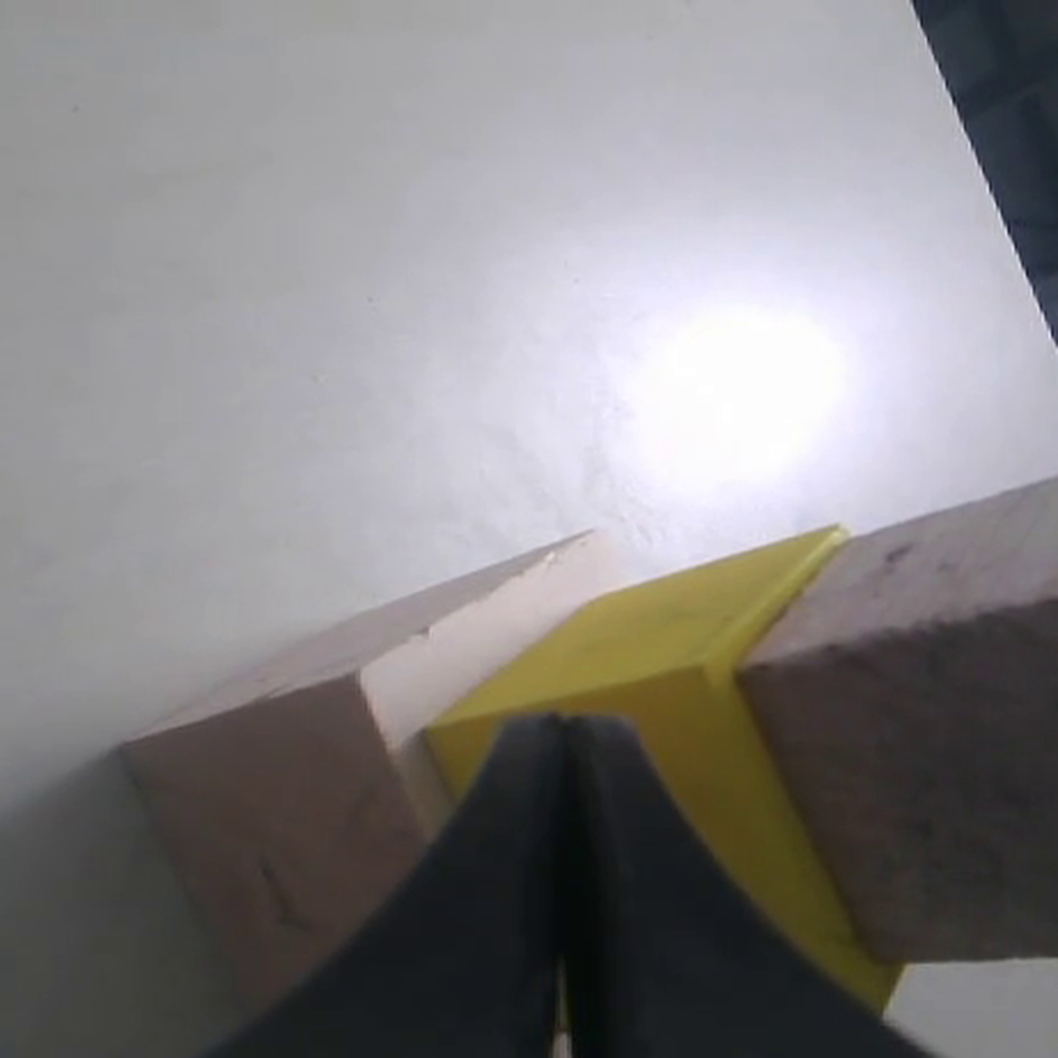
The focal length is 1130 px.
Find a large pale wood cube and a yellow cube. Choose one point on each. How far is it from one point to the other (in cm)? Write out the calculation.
Large pale wood cube: pixel (962, 735), depth: about 14.8 cm
Yellow cube: pixel (650, 652), depth: about 17.8 cm
Offset across the image: about 3.9 cm
Depth offset = 17.8 - 14.8 = 3.0 cm
Straight-line distance = sqrt(offset across the image^2 + depth offset^2) = sqrt(3.9^2 + 3.0^2) = 4.9 cm
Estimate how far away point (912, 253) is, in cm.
68.9
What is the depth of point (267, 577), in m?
0.28
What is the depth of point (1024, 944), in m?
0.16
